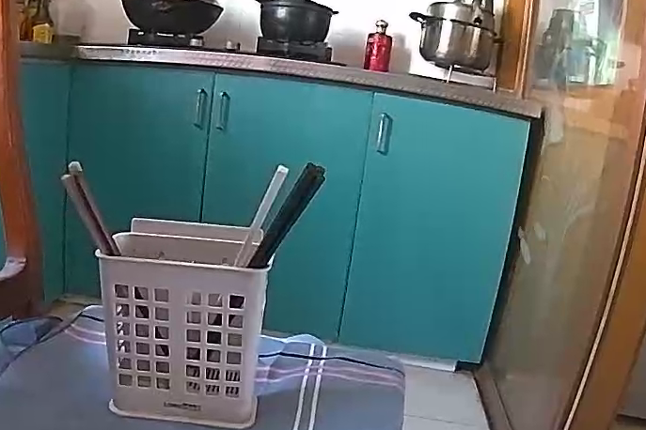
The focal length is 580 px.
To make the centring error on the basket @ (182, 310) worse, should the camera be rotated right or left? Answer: right
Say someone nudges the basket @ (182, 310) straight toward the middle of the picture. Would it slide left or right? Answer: right
